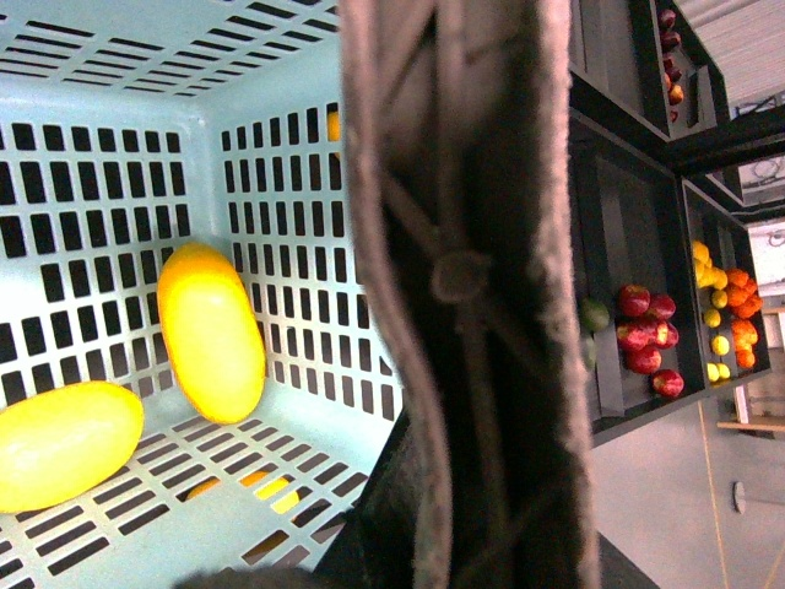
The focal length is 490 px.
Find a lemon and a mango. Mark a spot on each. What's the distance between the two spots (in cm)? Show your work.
Lemon: pixel (61, 443), depth ~ 23.7 cm
Mango: pixel (210, 331), depth ~ 28.0 cm
Gap in the image plane ~ 7.7 cm
Depth gap = 28.0 - 23.7 = 4.3 cm
Distance = sqrt(gap in the image plane**2 + depth gap**2) = sqrt(7.7**2 + 4.3**2) = 8.8 cm
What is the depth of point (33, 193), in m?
0.25
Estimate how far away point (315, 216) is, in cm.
27.7
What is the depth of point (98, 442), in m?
0.25
